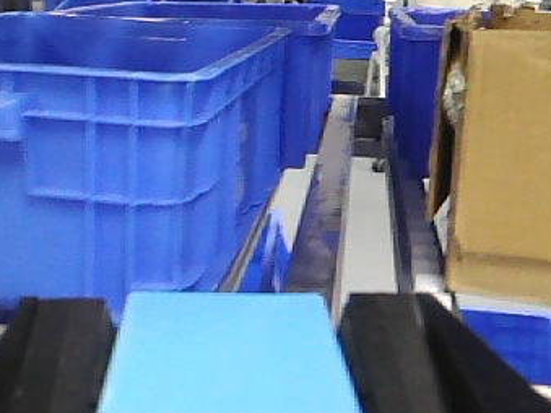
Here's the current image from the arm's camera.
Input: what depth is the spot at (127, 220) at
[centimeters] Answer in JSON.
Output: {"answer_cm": 47.8}
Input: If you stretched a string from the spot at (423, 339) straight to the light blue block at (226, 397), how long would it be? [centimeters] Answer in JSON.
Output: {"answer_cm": 2.8}
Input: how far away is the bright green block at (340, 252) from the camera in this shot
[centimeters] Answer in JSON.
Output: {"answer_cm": null}
